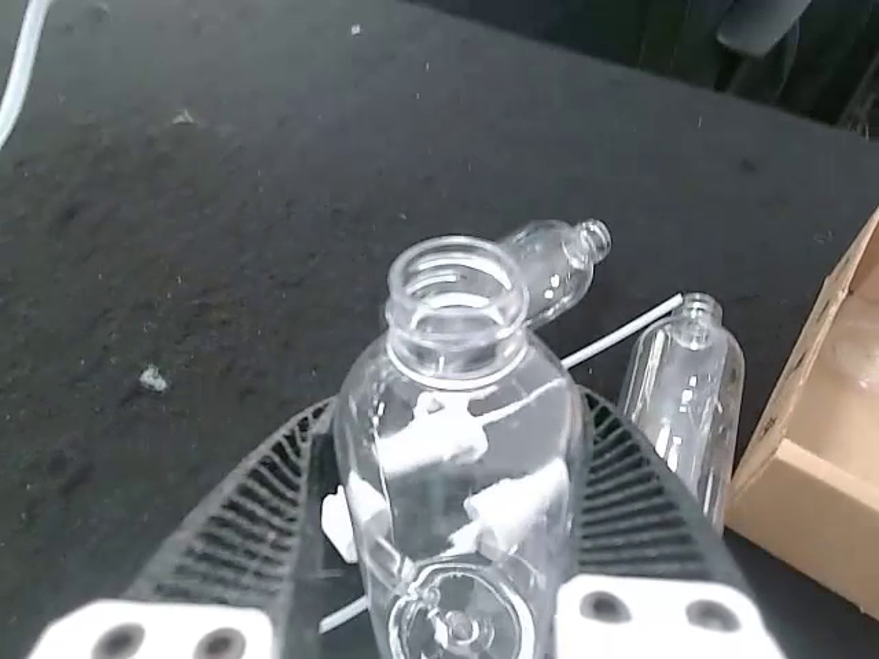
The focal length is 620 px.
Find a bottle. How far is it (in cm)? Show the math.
Location: (459, 418)
Opposite edges: (337, 447), (581, 447)
Size in the image = 581 - 337 = 244 px
Actual size ≈ 4.3 cm
Distance from the camera = focal length · actual size / size in the image = 620 · 4.3 / 244 = 10.9 cm
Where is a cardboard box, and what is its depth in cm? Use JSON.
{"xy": [804, 497], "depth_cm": 19.5}
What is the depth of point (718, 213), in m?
0.337
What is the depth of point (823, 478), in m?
0.186
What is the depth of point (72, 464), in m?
0.244
